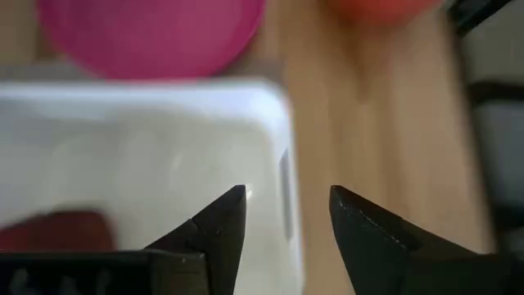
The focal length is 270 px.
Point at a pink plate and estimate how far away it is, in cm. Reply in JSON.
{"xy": [133, 39], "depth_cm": 23.8}
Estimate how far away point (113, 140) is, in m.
0.222
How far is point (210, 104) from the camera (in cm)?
22.7
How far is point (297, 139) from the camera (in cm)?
23.5
